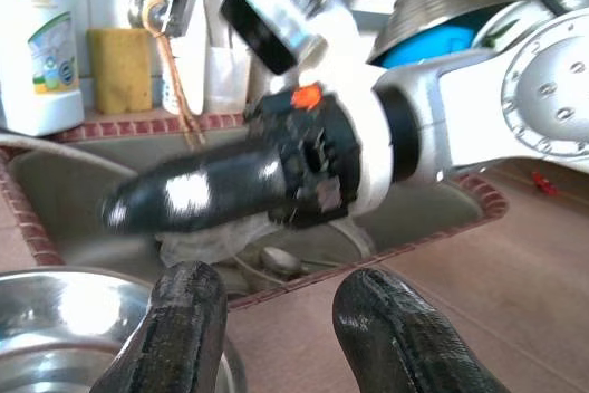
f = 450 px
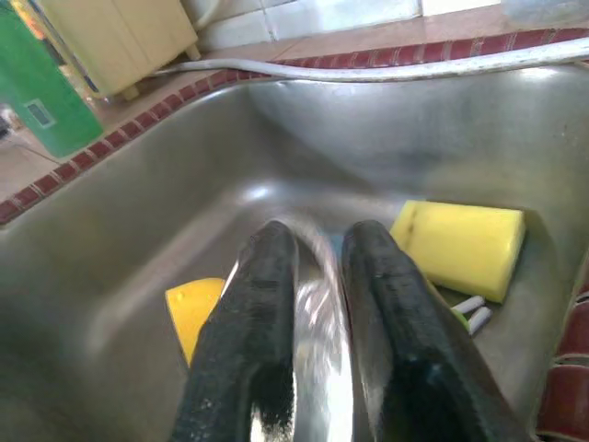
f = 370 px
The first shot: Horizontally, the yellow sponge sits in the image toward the left.
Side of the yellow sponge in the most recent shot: right.
